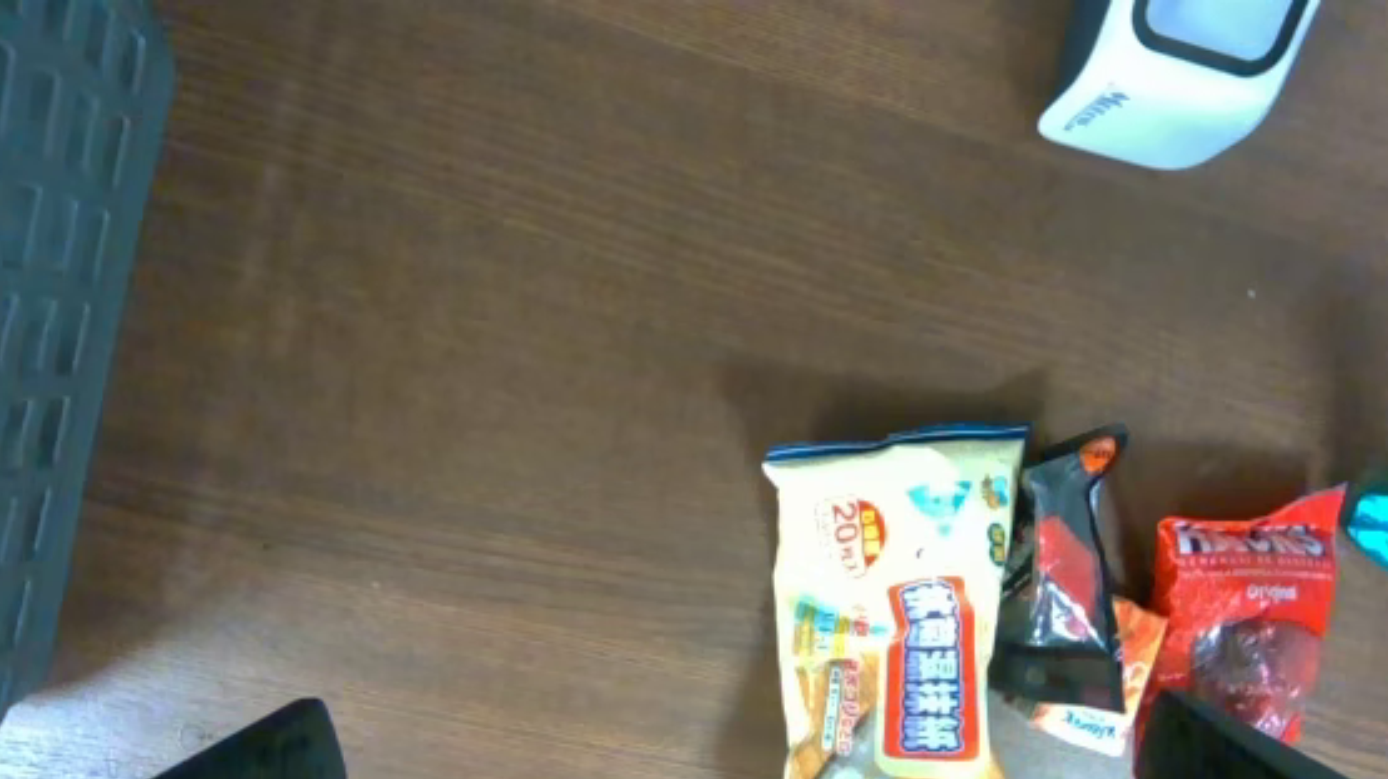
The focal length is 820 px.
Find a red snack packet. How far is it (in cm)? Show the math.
Position in the image: (1241, 567)
Endpoints: (1156, 598), (1325, 616)
Apparent size = sqrt((1325 - 1156)^2 + (616 - 598)^2) = 170 px
Real size: about 8.3 cm
Distance = focal length * real size / apparent size = 820 * 8.3 / 170 = 40.0 cm
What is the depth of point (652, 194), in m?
0.384
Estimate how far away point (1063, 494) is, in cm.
38.4
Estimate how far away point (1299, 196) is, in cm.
42.8
